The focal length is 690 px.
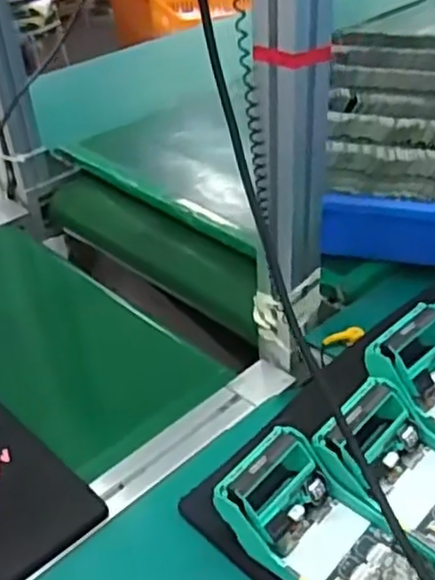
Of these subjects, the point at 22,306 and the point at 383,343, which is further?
the point at 22,306

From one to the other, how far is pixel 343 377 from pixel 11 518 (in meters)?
0.296

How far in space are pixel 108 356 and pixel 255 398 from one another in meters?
0.580

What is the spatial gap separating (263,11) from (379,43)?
0.484 meters

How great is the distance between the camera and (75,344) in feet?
3.560

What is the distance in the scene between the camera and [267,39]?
1.574ft

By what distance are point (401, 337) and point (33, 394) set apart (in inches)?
28.35

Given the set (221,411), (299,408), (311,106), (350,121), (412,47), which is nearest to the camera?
(311,106)

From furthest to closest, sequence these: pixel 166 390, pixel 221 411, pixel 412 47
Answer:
pixel 166 390
pixel 412 47
pixel 221 411

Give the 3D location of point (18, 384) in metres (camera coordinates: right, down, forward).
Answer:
(-0.300, 0.143, 1.051)

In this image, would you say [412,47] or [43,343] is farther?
[43,343]

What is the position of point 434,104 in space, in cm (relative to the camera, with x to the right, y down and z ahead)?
(23.0, -19.5, 73.4)

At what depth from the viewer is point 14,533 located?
50.7 cm

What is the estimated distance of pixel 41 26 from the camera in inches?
82.14

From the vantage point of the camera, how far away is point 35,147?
86.3cm

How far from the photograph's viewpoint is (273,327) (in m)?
0.632

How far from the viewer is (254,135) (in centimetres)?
52.7

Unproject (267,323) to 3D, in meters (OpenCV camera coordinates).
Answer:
(0.046, 0.031, 0.634)

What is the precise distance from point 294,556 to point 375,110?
49.2 centimetres

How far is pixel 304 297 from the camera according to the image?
617 millimetres

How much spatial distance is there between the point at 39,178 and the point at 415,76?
1.519 ft

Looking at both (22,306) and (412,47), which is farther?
(22,306)

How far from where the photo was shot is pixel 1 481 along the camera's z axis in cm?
54.8
